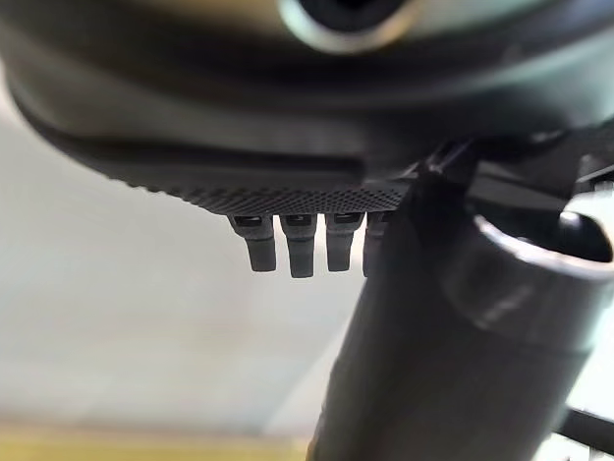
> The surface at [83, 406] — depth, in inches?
7.2 in
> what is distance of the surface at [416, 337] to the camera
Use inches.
2.4 in
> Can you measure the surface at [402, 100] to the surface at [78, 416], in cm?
24.3 cm
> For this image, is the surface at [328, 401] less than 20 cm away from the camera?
yes
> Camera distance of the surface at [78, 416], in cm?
18.1 cm
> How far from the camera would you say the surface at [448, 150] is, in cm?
5.7 cm
